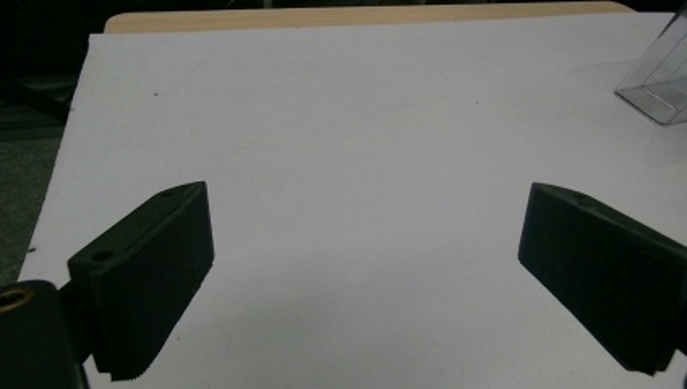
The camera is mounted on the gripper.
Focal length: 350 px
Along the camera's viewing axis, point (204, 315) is 7.1in out.
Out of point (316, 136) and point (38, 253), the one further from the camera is point (316, 136).
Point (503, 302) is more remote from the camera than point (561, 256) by 4.4in.
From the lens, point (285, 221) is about 8.7in away.
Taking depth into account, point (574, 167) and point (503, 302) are 6.0in apart.
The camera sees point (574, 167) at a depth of 11.2in.
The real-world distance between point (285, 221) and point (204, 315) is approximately 2.8in.
